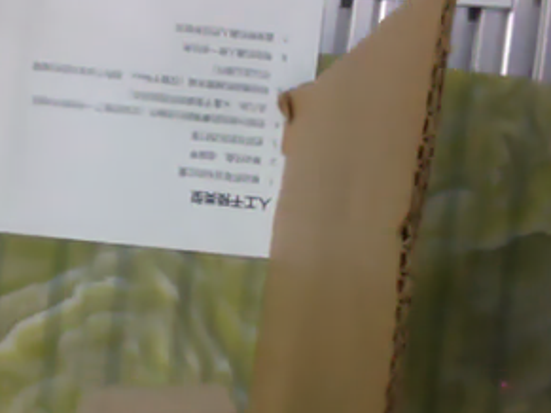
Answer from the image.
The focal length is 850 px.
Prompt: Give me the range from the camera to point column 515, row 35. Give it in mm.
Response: 558 millimetres

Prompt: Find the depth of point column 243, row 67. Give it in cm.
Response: 53.5 centimetres

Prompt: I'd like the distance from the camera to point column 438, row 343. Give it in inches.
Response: 21.7 inches

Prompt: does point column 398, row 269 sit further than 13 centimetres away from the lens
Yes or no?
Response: yes

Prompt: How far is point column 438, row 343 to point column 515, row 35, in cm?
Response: 19.8 centimetres

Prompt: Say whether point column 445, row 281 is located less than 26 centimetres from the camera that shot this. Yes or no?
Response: no

